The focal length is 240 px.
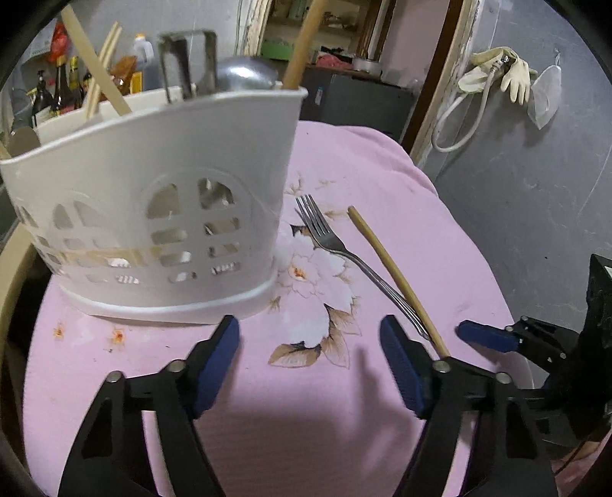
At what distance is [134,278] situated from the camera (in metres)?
0.09

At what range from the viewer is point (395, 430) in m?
0.11

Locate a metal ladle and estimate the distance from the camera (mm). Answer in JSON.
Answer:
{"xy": [245, 73], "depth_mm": 85}

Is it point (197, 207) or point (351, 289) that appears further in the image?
point (351, 289)

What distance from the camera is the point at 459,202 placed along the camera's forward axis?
779 mm

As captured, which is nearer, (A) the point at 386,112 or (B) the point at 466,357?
(B) the point at 466,357

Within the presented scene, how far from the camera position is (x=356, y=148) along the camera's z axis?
366mm

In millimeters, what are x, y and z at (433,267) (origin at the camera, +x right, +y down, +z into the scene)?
(130, 10, 218)

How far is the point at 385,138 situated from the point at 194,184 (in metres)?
0.43

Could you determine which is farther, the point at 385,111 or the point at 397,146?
the point at 385,111

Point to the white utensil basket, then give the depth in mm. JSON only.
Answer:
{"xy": [160, 198], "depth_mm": 70}

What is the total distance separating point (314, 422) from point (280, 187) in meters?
0.13

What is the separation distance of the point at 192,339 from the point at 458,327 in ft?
0.69

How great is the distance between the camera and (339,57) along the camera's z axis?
1.29 m

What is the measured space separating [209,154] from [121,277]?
0.260 feet

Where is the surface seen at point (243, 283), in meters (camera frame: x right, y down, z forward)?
(-0.036, 0.014, 0.127)

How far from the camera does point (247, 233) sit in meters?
0.10

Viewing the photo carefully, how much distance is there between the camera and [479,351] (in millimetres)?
158

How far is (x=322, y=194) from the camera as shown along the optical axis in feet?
0.86
